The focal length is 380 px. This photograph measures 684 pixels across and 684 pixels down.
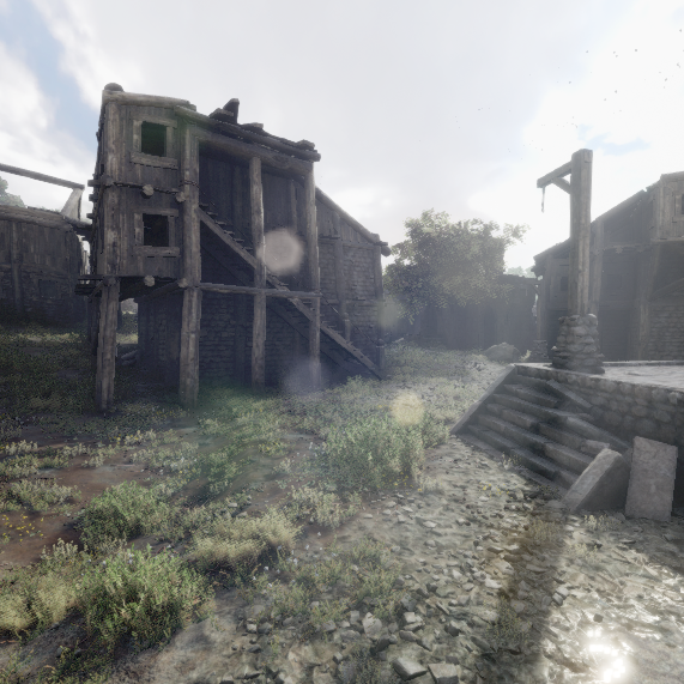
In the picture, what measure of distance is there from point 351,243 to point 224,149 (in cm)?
739

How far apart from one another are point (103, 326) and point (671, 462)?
13.2 metres

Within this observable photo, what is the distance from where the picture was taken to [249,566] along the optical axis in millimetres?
3968

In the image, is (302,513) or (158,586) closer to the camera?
(158,586)

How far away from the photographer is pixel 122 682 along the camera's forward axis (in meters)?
2.80

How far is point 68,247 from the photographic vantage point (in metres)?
22.0

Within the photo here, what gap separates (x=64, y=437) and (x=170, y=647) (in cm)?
818

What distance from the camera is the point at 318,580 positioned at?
3771 mm

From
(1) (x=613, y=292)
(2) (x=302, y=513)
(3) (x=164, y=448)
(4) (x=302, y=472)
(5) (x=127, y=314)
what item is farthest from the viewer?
(5) (x=127, y=314)

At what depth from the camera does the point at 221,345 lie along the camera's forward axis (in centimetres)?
1539

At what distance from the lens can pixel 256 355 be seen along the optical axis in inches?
545

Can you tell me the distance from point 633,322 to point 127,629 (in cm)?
2623

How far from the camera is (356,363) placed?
17.6m

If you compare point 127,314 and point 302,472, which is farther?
point 127,314

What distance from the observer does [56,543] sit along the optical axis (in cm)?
553

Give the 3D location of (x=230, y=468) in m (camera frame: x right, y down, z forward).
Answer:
(-2.13, 2.44, 7.43)

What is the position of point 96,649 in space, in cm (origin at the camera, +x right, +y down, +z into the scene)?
(-193, 242, 308)

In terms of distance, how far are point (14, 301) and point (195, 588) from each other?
79.1ft

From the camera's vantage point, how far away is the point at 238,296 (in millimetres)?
15632

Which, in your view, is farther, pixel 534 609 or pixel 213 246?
pixel 213 246

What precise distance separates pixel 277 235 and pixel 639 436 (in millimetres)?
14526

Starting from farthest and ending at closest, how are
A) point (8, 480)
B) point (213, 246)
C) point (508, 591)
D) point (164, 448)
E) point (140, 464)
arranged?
point (213, 246)
point (164, 448)
point (140, 464)
point (8, 480)
point (508, 591)

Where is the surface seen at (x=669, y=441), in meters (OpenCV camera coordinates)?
(4.76, 1.44, 5.43)
